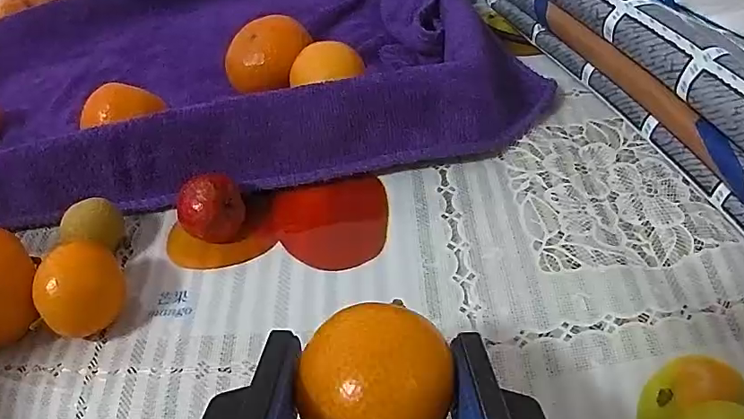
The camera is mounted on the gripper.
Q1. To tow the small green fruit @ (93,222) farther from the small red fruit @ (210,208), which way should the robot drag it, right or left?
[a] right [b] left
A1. b

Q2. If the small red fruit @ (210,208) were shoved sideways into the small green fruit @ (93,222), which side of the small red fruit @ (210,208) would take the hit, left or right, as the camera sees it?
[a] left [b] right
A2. a

